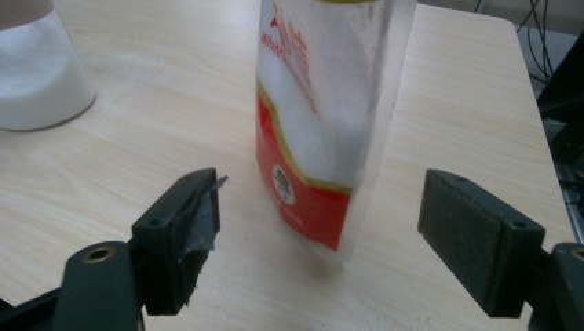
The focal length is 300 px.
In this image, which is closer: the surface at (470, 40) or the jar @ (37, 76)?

Should be the jar @ (37, 76).

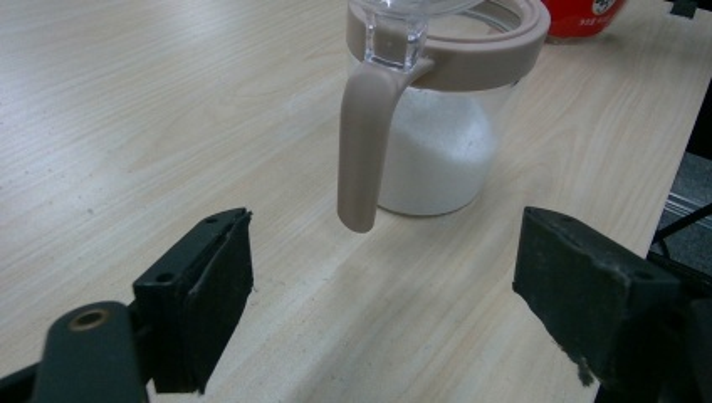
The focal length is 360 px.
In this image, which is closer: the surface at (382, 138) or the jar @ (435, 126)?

Should be the surface at (382, 138).

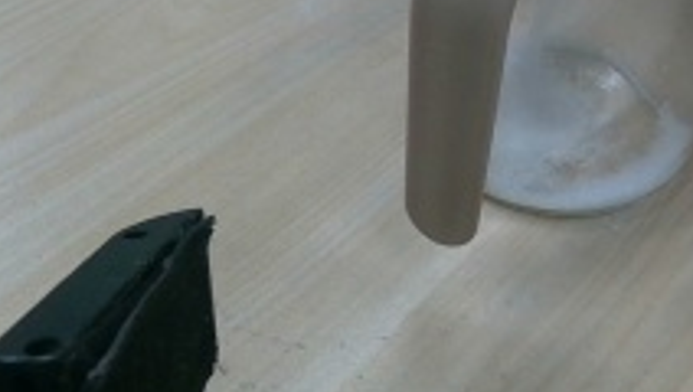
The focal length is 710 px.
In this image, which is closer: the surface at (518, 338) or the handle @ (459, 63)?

Should be the handle @ (459, 63).

